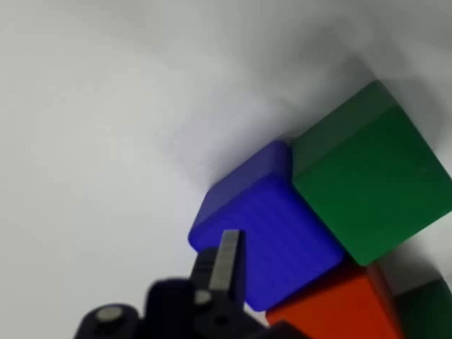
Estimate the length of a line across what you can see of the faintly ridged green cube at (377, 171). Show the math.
Physical span ≈ 4.9 cm
Opposite edges: (319, 215), (422, 138)
Span in pixels = sqrt((422 - 319)^2 + (215 - 138)^2) = 129 px
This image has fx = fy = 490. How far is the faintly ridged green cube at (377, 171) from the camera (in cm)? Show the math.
Distance = focal length * physical span / span in pixels = 490 * 4.9 / 129 = 18.6 cm
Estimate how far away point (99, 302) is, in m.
0.277
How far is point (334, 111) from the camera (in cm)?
23.0
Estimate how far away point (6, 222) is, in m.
0.258
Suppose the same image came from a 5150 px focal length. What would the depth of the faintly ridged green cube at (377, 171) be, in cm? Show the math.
Distance = focal length * physical span / span in pixels = 5150 * 4.9 / 129 = 195.6 cm
